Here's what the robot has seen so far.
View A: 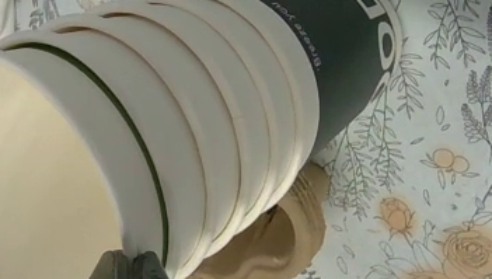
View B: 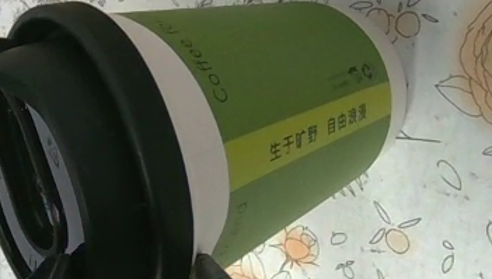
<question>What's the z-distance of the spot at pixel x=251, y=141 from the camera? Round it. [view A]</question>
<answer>17 cm</answer>
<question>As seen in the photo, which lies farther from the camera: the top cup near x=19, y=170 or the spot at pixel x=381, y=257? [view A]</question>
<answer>the spot at pixel x=381, y=257</answer>
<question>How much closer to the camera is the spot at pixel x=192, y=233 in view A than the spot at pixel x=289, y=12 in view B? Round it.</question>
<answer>3 cm</answer>
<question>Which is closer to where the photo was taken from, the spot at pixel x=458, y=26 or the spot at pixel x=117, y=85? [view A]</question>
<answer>the spot at pixel x=117, y=85</answer>
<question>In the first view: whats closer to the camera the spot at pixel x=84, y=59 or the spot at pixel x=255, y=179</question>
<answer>the spot at pixel x=84, y=59</answer>
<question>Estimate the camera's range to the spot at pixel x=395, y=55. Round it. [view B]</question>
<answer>21 cm</answer>
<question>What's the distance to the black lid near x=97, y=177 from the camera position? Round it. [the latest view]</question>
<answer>12 cm</answer>
